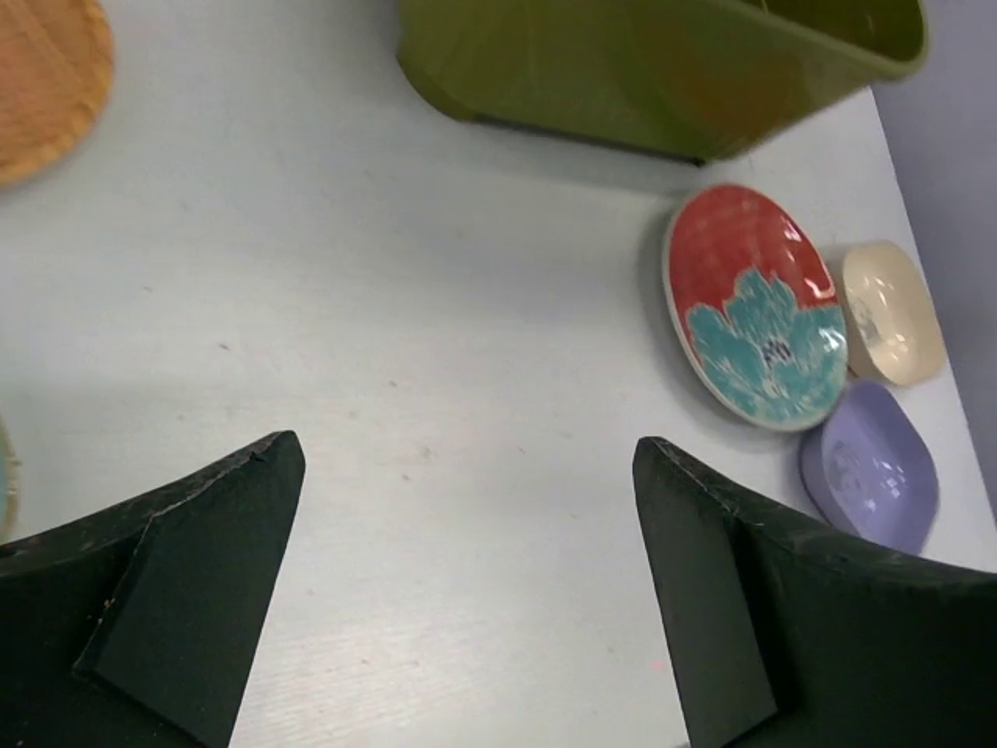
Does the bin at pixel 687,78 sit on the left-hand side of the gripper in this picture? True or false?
false
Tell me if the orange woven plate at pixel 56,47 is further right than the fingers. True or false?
false
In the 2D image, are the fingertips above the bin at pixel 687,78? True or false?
false
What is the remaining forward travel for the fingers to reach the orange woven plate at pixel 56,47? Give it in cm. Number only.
24
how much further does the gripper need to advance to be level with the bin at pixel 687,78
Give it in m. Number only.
0.32
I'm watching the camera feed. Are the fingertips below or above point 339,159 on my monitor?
below
